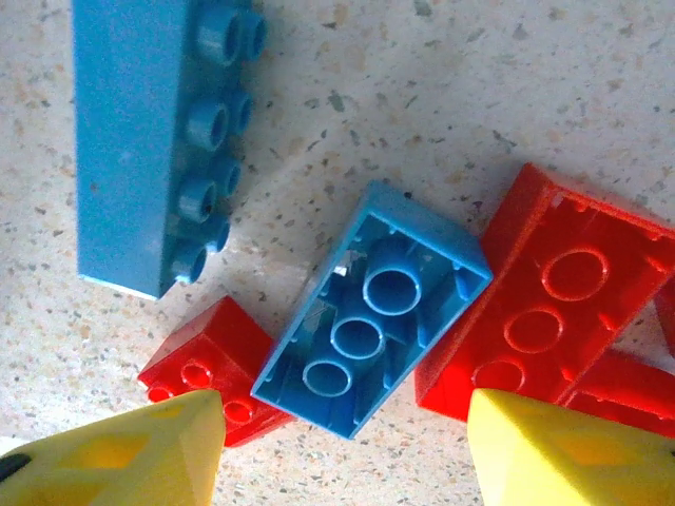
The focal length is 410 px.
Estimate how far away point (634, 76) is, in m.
0.09
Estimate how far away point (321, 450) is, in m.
0.15
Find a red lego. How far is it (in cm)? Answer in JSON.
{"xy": [216, 352], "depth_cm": 11.4}
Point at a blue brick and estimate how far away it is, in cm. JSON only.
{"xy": [404, 271], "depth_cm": 9.0}
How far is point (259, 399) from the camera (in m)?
0.11
